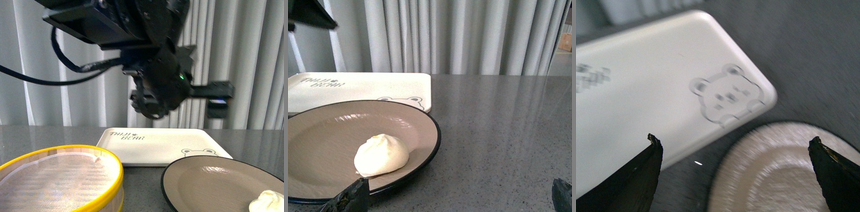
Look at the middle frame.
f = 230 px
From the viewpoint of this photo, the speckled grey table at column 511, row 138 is 15 inches away.
